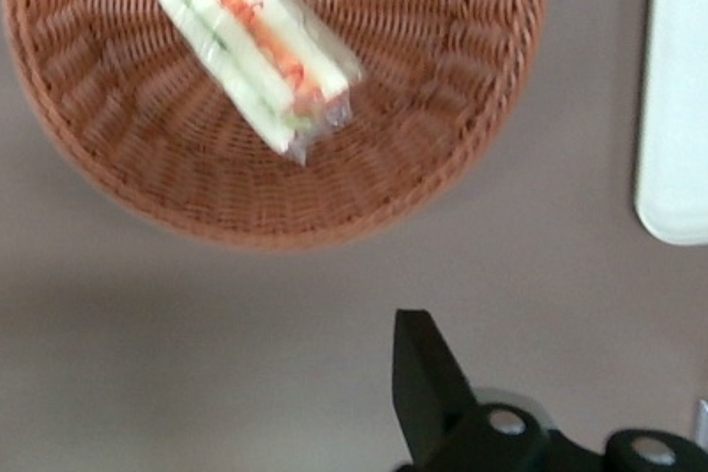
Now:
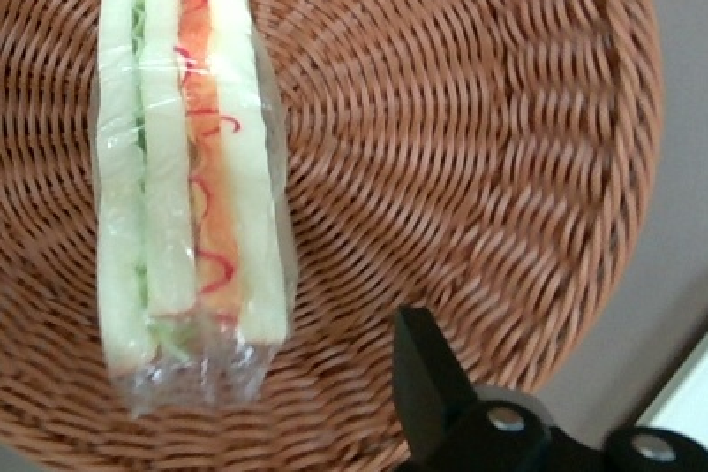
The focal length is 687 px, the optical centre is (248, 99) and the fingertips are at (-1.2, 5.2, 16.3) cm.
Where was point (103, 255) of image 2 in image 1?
[241, 107]
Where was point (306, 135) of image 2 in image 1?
out of view
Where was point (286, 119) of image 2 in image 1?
out of view
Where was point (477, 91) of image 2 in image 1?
out of view
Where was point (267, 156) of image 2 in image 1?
[285, 7]
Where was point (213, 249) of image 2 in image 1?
[288, 68]
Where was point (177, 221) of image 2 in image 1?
[263, 68]
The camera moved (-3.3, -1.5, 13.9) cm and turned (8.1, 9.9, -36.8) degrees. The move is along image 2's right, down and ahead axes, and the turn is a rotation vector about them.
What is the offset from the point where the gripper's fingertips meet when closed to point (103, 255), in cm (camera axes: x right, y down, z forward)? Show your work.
Match in image 1: (241, 107)
Lens distortion: small
Corrected for the turn = (241, 107) rotated by (-8.1, -9.9, 36.8) degrees = (94, 156)
Parallax in y = 156 − 255 = -99 px
Pixels from centre = 156 − 99 = 57 px
Depth = (focal length × move down − pixels from centre × move ahead) / parallax = (687 × (-1.5) − 57 × 13.9) / (-99) = (-1030.5 − 792.3) / (-99) = -1822.8 / (-99) = 18.4 cm
Right of the camera = (x − centre x) × depth / focal length = (103 − 248) × 18.4 / 687 = -3.9 cm
Down from the camera = (y − centre y) × depth / focal length = (255 − 99) × 18.4 / 687 = 4.2 cm
Offset = (right, down, depth) − fingertips = (-3.9, 4.2, 18.4) − (-1.2, 5.2, 16.3) = (-2.7, -1.0, 2.1) cm
Would the fingertips close on that exact spot? no
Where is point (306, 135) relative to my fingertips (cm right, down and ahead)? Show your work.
Match in image 1: out of view, so can't triangulate
Depth ≈ 27.8 cm
Right of the camera = (x − centre x) × depth / focal length = (306 − 248) × 27.8 / 687 = 2.3 cm
Down from the camera = (y − centre y) × depth / focal length = (135 − 99) × 27.8 / 687 = 1.5 cm
Offset = (right, down, depth) − fingertips = (2.3, 1.5, 27.8) − (-1.2, 5.2, 16.3) = (3.5, -3.7, 11.5) cm
Would the fingertips close on that exact spot? no
